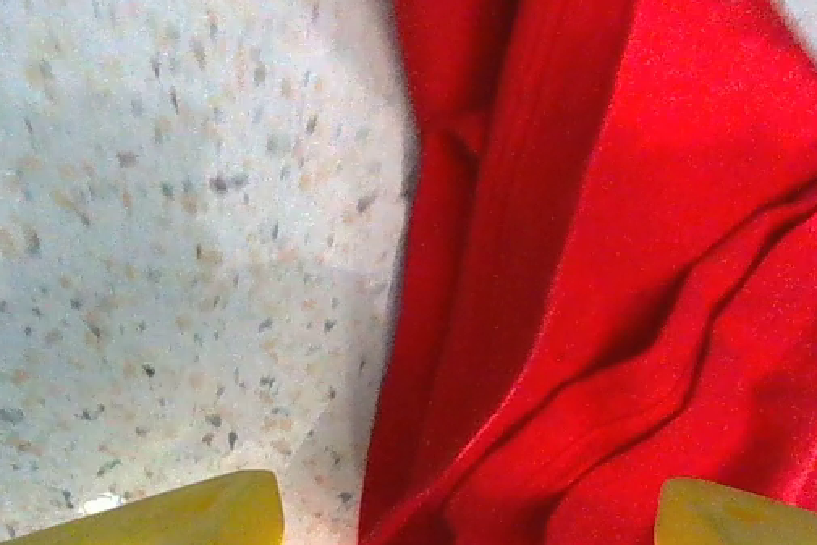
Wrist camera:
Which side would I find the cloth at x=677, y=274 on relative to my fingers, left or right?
right
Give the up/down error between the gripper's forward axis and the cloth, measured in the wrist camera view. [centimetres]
0.1 cm up
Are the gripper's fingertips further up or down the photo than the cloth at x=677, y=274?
down
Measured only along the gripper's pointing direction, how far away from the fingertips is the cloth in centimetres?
7.6 cm
